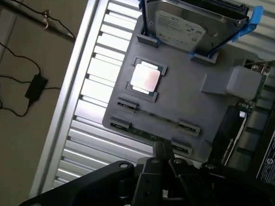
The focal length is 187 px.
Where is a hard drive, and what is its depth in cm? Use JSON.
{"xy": [180, 23], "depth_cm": 21.1}
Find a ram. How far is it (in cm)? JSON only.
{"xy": [154, 116], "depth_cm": 32.3}
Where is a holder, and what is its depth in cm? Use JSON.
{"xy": [185, 107], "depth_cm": 32.2}
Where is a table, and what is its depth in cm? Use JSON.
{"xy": [91, 80], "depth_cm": 33.8}
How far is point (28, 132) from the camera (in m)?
1.241
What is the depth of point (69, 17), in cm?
120.3
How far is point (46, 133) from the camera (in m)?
1.234
